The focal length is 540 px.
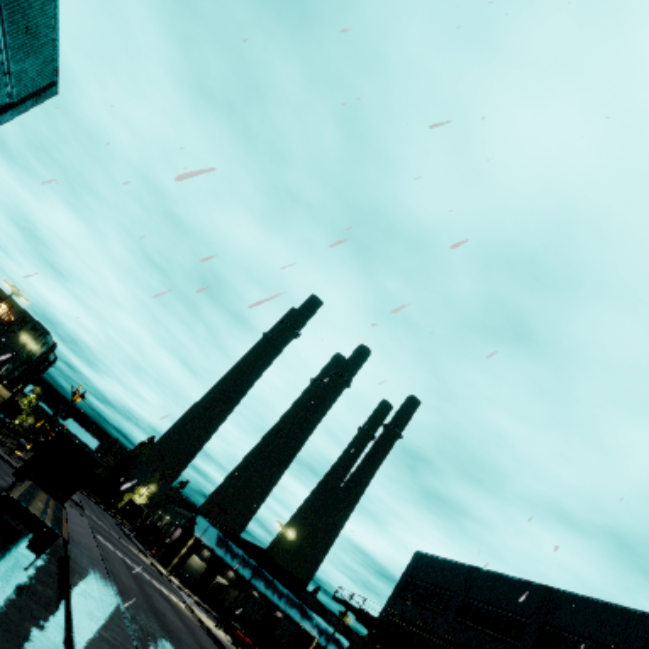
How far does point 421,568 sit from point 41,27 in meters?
47.1

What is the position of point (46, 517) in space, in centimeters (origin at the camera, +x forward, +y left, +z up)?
(1725, 807, -566)

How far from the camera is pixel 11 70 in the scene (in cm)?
2494

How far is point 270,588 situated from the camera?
8216cm

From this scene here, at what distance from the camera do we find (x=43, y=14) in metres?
23.3

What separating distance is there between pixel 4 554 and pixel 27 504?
10.1ft

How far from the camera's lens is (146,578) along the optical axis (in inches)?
1859

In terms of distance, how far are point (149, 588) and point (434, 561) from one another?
23144mm

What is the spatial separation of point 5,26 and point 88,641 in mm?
22307

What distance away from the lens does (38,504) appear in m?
18.9

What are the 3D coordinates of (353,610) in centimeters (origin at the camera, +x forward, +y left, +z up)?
(4591, -281, -2350)

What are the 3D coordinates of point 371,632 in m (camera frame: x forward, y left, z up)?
(47.05, -4.46, -26.00)

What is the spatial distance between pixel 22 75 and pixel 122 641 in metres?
23.9

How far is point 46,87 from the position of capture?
2790 centimetres

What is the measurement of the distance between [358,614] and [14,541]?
31.9m

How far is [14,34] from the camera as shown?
2312 centimetres

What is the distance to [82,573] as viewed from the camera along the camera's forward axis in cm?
2264

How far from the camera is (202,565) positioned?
272 ft
